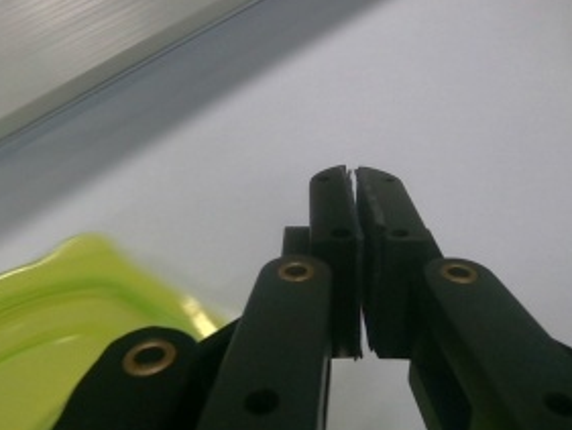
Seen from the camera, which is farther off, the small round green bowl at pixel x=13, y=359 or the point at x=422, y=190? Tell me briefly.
My answer is the point at x=422, y=190.
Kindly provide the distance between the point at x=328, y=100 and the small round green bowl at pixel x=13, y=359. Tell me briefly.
approx 16.7 cm
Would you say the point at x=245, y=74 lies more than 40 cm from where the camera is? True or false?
false
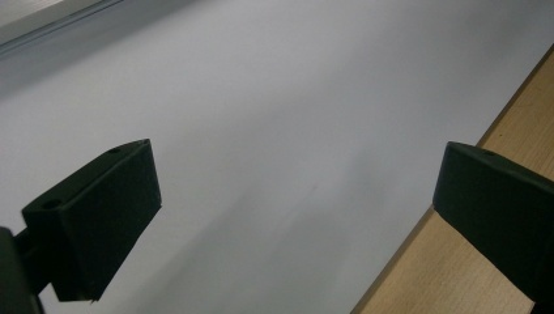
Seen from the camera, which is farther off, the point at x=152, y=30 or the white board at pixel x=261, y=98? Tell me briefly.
My answer is the point at x=152, y=30.
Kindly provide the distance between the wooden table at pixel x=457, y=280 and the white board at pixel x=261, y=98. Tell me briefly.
approx 13.7 cm
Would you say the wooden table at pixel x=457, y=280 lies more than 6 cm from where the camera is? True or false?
true
